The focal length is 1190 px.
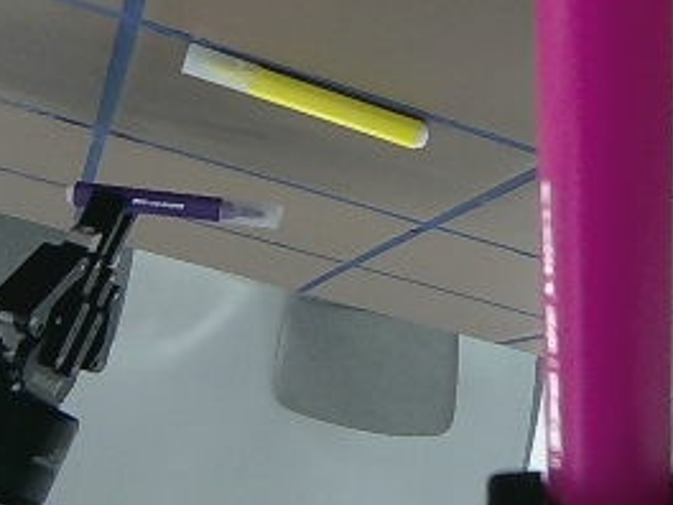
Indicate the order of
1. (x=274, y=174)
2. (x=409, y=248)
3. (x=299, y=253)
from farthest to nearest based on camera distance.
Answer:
(x=299, y=253) > (x=409, y=248) > (x=274, y=174)

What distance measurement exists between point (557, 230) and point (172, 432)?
216.4 cm

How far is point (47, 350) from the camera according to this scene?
73.1cm

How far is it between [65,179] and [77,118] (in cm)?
21.6

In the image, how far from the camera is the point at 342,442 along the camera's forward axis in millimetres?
2310

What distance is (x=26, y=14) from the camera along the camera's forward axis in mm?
624

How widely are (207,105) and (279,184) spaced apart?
159mm

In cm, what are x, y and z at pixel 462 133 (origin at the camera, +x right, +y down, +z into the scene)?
(6.8, -6.4, 64.0)

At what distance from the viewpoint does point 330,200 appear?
34.19 inches

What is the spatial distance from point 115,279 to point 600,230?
0.66m

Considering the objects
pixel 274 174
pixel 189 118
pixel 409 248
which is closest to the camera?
pixel 189 118

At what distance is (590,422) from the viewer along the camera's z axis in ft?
0.46

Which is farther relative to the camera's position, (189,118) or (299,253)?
(299,253)

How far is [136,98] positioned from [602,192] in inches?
24.63

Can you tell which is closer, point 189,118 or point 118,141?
point 189,118

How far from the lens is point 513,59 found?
52.0 centimetres

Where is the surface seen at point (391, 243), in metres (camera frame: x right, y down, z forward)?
(0.044, -0.007, 0.957)

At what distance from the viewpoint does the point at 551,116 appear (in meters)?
0.13

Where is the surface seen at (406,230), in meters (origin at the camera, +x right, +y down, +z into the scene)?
(0.053, -0.016, 0.903)

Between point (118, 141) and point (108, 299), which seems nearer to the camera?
point (108, 299)

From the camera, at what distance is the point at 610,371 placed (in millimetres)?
135

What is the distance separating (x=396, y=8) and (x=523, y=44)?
0.06m

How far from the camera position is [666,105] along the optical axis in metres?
0.12
